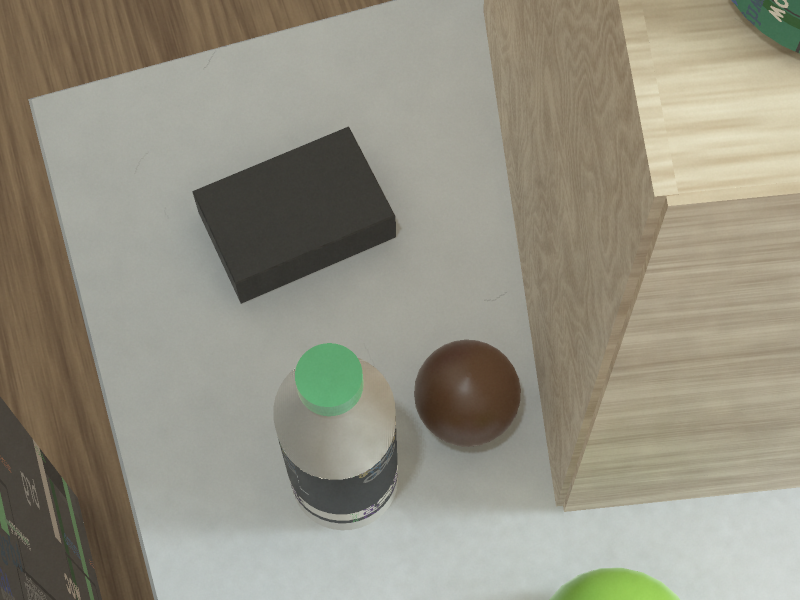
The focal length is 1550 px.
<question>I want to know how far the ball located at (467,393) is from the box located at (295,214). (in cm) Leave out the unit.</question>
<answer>15.0</answer>
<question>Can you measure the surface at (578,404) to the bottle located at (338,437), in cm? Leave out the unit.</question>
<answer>11.0</answer>
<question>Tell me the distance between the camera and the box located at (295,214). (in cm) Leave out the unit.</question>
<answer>86.5</answer>
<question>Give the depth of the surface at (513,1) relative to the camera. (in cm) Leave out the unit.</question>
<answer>79.4</answer>
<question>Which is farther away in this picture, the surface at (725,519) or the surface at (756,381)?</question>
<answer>surface at (725,519)</answer>
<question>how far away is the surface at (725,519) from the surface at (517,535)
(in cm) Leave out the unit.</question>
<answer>11.1</answer>
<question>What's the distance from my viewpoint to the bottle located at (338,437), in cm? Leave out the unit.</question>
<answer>70.6</answer>
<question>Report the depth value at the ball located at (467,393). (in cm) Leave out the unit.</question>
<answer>79.6</answer>
